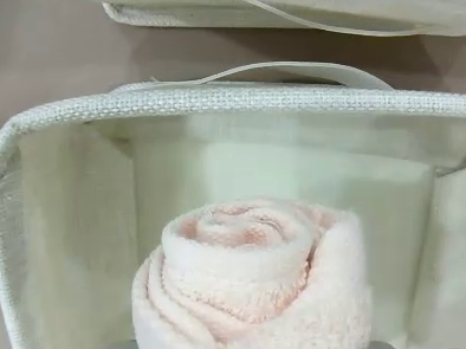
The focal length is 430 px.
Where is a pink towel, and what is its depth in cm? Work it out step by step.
Pixel: (251, 297)
Endpoints: (139, 346), (369, 316)
Span in the image = √((369 − 139)² + (346 − 316)²) = 232 px
True span ≈ 5.5 cm
Distance = focal length × true span ÷ span in the image = 430 × 5.5 ÷ 232 = 10.2 cm
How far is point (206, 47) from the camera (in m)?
0.22
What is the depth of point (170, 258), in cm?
10.0
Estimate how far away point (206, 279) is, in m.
0.10
